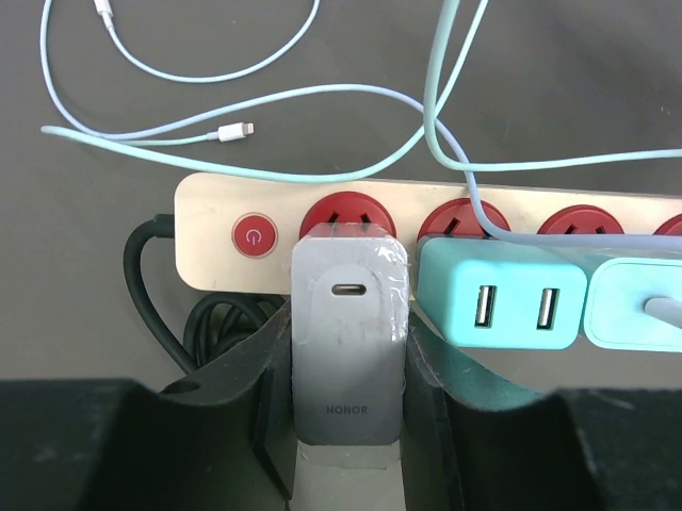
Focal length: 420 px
Input: Pixel 340,134 is it farther from camera than pixel 375,364? Answer yes or no.
Output: Yes
Input: Pixel 467,204 is further than pixel 394,315 by how much (inches)? Number only.
Output: 1.8
Input: Pixel 585,112 is how far from the camera (inches)? Number only.
Output: 11.0
Input: Assess if pixel 476,232 is at a larger distance from the camera than pixel 236,162. Answer yes or no.
Output: No
Input: Distance from pixel 476,232 to pixel 375,364 (inches)? Number only.
Output: 2.9
